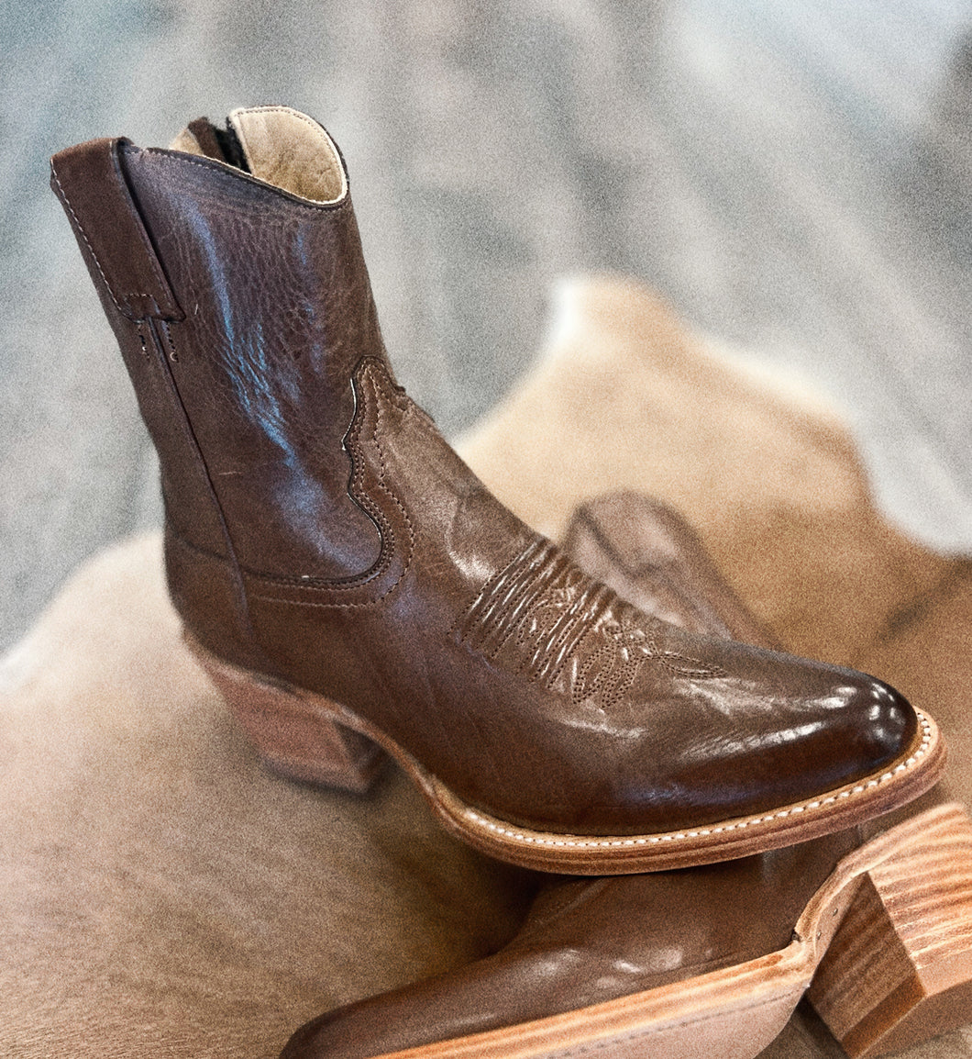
Please work out how wide the cowboy boot @ 426,551 is.
Approx. 11 centimeters
Give the true size of the cowboy boot @ 426,551 along its longest axis.
Approx. 32 centimeters
Checking: how far is the cowboy boot @ 426,551 from my camera right now?
Approx. 47 centimeters
